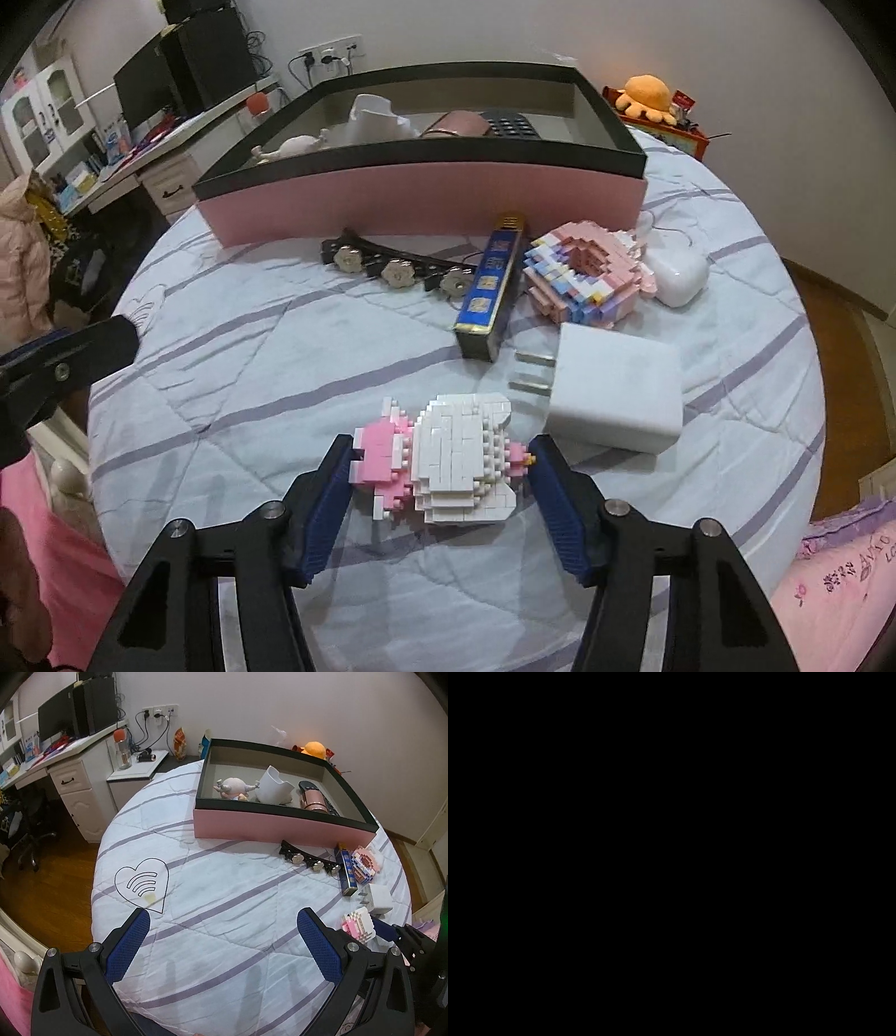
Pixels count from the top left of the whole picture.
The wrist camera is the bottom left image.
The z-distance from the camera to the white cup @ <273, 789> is 9.3 inches.
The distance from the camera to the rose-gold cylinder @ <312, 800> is 9.0 inches.
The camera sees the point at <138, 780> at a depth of 33.5 inches.
